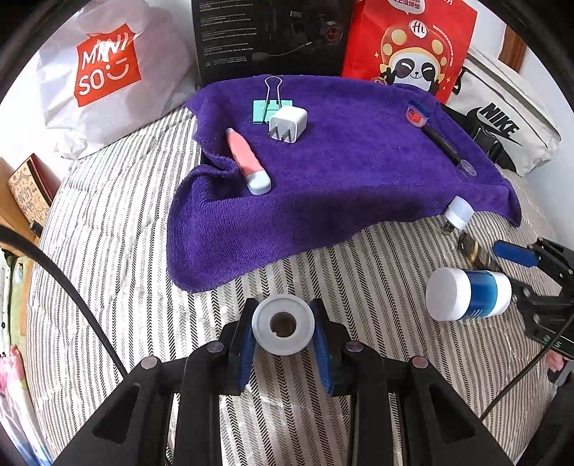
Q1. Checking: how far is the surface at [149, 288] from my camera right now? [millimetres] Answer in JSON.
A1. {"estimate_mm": 129}

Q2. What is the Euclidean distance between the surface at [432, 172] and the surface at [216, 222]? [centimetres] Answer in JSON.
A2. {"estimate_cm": 21.8}

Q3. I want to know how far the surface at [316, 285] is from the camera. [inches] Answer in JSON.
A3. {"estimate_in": 5.3}

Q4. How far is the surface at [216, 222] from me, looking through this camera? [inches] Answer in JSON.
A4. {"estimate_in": 4.4}

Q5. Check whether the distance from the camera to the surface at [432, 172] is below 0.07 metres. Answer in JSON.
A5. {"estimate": false}

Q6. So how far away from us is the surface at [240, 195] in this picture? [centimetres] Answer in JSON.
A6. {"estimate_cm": 14.6}

